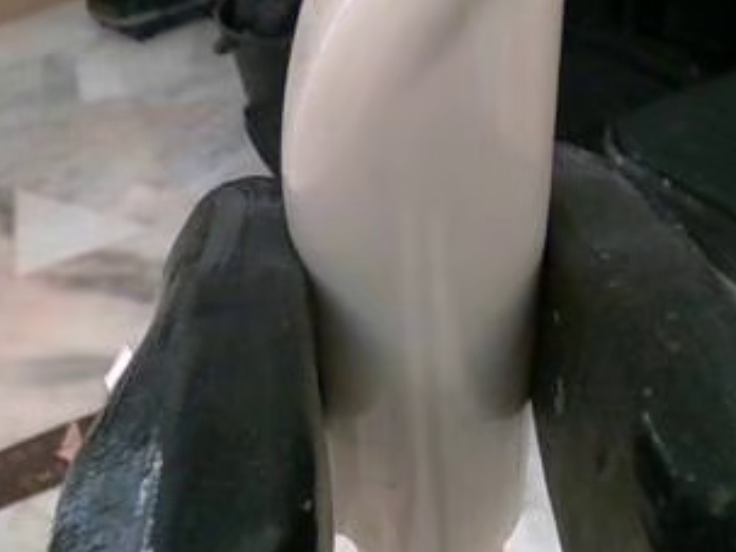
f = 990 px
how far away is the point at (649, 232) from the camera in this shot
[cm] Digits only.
8.0
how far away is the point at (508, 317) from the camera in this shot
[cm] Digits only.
8.0
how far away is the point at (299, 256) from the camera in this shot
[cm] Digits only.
7.9
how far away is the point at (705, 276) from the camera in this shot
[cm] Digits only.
7.4
